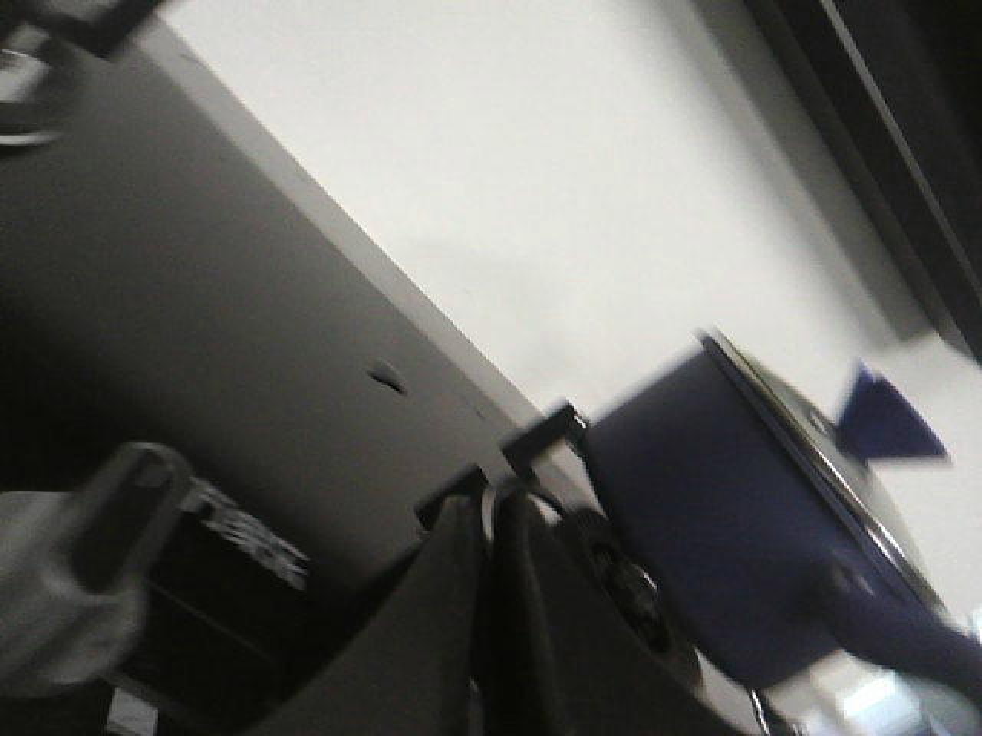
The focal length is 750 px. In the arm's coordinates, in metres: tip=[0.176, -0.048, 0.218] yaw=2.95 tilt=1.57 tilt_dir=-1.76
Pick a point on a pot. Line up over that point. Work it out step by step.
Pot: at (714, 537)
Going straight down, the gripper lands: below the picture
Offset right in the picture ≈ 0.146 m
Offset up in the picture ≈ 0.163 m
Picture right, in the arm's axes = (cos(yaw), sin(yaw)) = (cos(2.95), sin(2.95)) = (-0.982, 0.190)
Picture up, in the arm's axes = (-sin(yaw), cos(yaw)) = (-0.190, -0.982)
Move = offset right × picture right + offset up × picture up = 0.146 × (-0.982, 0.190) + 0.163 × (-0.190, -0.982) = (-0.174, -0.132) m
Goal = tip + move = (0.176, -0.048) + (-0.174, -0.132) = (0.002, -0.180) m
Length of the move = √((-0.174)² + (-0.132)²) = 0.218 m
Lined up before the move (within 0.02 m)? 0.218 ≥ 0.02, so no
